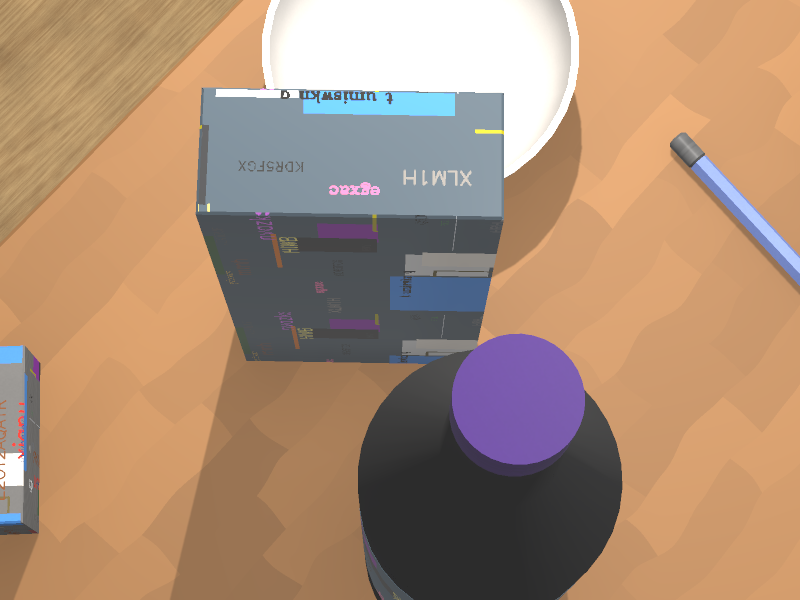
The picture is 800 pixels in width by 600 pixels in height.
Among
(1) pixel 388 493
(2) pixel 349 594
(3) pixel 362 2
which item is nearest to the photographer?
(1) pixel 388 493

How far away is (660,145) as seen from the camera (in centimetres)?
73.7

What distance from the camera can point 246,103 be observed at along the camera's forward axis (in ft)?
1.743

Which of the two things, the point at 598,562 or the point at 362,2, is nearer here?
the point at 598,562

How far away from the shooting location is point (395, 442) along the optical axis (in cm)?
49.3

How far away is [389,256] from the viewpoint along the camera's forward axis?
0.563 meters

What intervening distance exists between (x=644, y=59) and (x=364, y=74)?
0.117 m

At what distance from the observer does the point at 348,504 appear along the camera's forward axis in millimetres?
699

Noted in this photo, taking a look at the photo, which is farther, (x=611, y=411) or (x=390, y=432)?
(x=611, y=411)

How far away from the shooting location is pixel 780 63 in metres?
0.746

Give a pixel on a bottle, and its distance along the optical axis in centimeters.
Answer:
(487,477), 42.7 centimeters

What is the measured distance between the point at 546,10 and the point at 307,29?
97mm

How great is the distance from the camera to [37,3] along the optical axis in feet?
5.691

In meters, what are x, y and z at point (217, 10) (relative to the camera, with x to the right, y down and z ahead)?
(-0.176, -0.280, 1.734)

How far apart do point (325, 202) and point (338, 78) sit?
0.735ft

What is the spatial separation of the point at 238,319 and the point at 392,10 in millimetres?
171

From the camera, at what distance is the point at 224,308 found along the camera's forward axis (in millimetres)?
718

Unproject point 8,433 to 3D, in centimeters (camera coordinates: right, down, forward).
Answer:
(-14.6, 5.0, 67.2)
